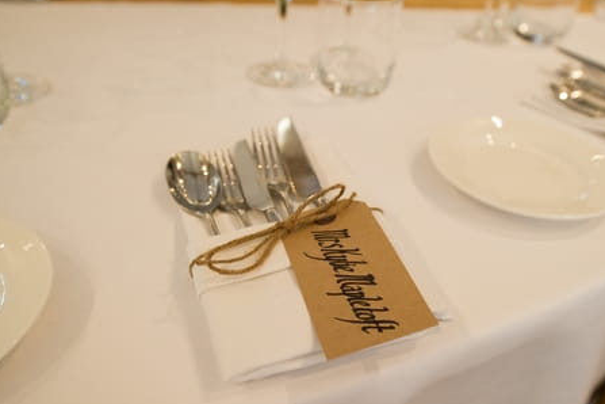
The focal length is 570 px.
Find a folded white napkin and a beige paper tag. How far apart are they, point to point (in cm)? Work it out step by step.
Folded white napkin: pixel (271, 305), depth ≈ 31.4 cm
Beige paper tag: pixel (355, 284), depth ≈ 32.2 cm
Gap in the image plane ≈ 4.8 cm
Depth gap = 32.2 − 31.4 = 0.8 cm
Distance = √(gap in the image plane² + depth gap²) = √(4.8² + 0.8²) = 4.9 cm
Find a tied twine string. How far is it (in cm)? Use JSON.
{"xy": [272, 233], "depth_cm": 34.2}
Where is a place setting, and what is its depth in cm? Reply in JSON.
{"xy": [293, 258], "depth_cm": 33.4}
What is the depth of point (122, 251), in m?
0.370
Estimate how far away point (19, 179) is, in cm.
42.1
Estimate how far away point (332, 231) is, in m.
0.355
